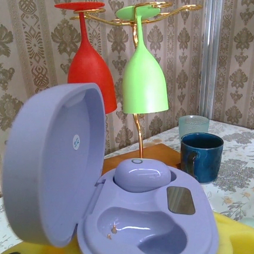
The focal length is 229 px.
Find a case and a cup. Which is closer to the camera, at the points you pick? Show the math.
Case: pixel (149, 234), depth ≈ 7.5 cm
Cup: pixel (193, 125), depth ≈ 55.2 cm
Comparison: 7.5 < 55.2
Closer: case
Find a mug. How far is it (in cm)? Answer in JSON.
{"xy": [201, 157], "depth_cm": 45.6}
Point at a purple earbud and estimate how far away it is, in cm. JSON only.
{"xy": [139, 174], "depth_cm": 9.3}
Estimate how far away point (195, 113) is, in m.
0.936
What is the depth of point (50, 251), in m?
0.070
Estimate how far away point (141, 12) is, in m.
0.364
